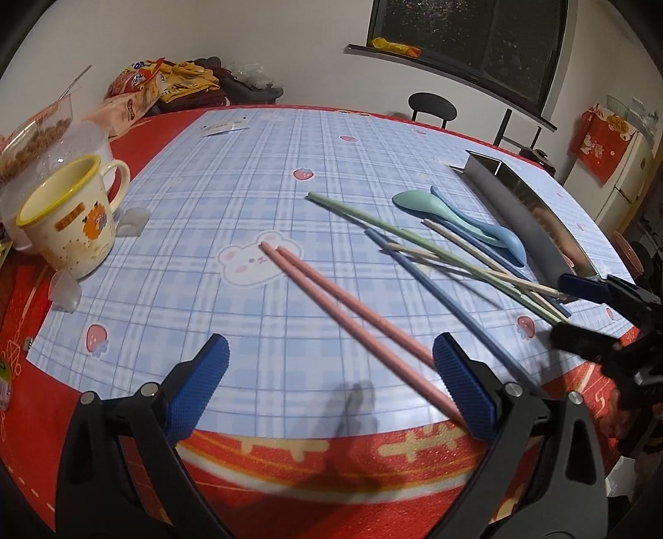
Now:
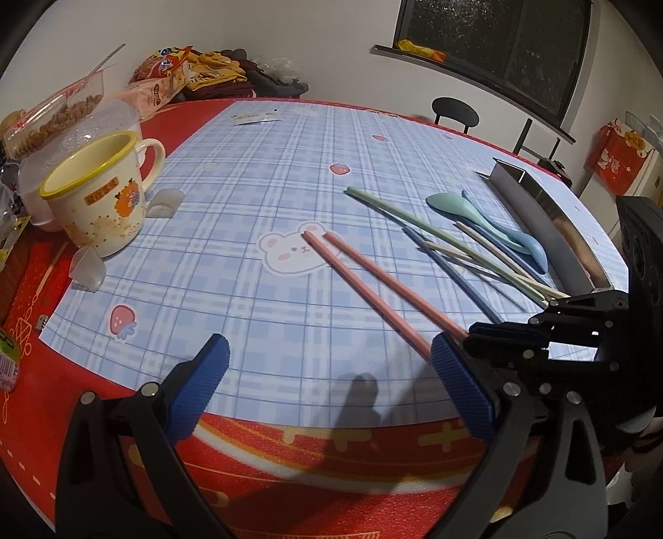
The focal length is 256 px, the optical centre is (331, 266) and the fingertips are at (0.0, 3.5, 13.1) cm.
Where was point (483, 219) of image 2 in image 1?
[454, 215]
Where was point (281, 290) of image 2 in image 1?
[238, 303]
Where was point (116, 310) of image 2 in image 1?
[91, 329]
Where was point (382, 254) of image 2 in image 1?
[341, 259]
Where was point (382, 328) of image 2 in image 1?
[338, 337]
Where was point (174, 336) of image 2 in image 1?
[140, 352]
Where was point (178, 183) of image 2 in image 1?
[146, 200]
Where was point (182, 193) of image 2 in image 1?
[148, 211]
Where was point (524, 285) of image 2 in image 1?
[498, 280]
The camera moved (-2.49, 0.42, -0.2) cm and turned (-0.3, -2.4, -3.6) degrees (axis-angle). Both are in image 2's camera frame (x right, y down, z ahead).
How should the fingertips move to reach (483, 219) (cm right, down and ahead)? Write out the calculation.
In image 1: (454, 215)
Lens distortion: too large to triangulate
Depth by eye ≈ 25.5 cm
Right of the camera ≈ 17.6 cm
Down from the camera ≈ -5.3 cm
Offset = (right, down, depth) − fingertips = (17.6, -5.3, 25.5) − (0.0, 3.5, 13.1) = (17.6, -8.8, 12.4) cm
Would the fingertips close on that exact spot? no
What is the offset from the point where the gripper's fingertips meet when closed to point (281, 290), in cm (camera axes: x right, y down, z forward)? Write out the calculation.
In image 1: (238, 303)
Lens distortion: too large to triangulate
Depth by eye ≈ 17.2 cm
Right of the camera = (x − centre x) × depth / focal length = (281 − 331) × 17.2 / 256 = -3.4 cm
Down from the camera = (y − centre y) × depth / focal length = (290 − 266) × 17.2 / 256 = 1.6 cm
Offset = (right, down, depth) − fingertips = (-3.4, 1.6, 17.2) − (0.0, 3.5, 13.1) = (-3.4, -1.9, 4.1) cm
Would the fingertips close on that exact spot? no
